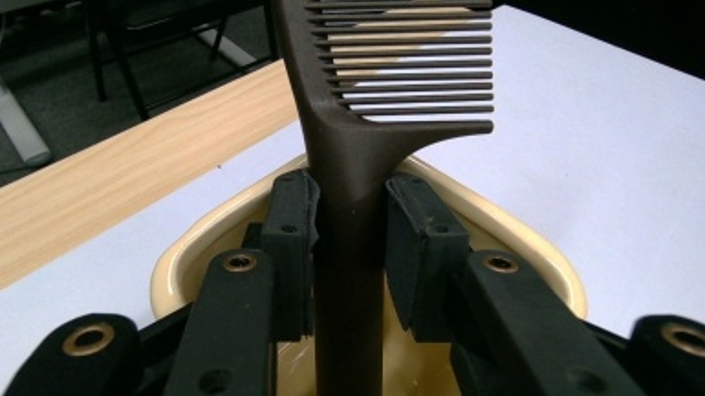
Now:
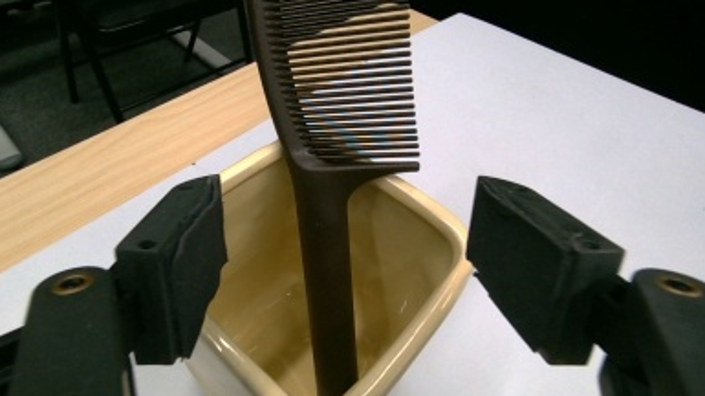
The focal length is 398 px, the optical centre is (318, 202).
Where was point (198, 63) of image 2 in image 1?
[224, 61]
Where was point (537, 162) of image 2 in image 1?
[600, 168]
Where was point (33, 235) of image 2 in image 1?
[50, 241]
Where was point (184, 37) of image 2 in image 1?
[210, 35]
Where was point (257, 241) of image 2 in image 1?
hidden
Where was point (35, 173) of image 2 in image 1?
[54, 173]
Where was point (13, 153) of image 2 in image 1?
[43, 150]
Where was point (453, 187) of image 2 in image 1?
[506, 196]
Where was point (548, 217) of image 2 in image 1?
on the gripper
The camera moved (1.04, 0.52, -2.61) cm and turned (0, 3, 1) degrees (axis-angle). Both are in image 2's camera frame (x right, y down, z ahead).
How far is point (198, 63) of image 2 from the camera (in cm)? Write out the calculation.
Same point in image 1: (224, 61)
Lens distortion: small
Corrected for the turn = (224, 61) rotated by (0, -3, -1) degrees = (199, 61)
Disparity in y = 61 - 63 = -2 px, too small to triangulate
Depth ≈ 147.5 cm
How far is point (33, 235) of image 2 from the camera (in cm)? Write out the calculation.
Same point in image 1: (50, 241)
Lens distortion: small
Corrected for the turn = (50, 241) rotated by (0, -3, -1) degrees = (19, 248)
Disparity in x = 19 - 33 = -14 px
Pixels from centre = 19 - 318 = -299 px
Depth = (focal length × move right - pixels from centre × move ahead) / disparity = (398 × 1.04 - (-299) × (-2.61)) / (-14) = (413.92 - 780.39) / (-14) = -366.47 / (-14) = 26.2 cm
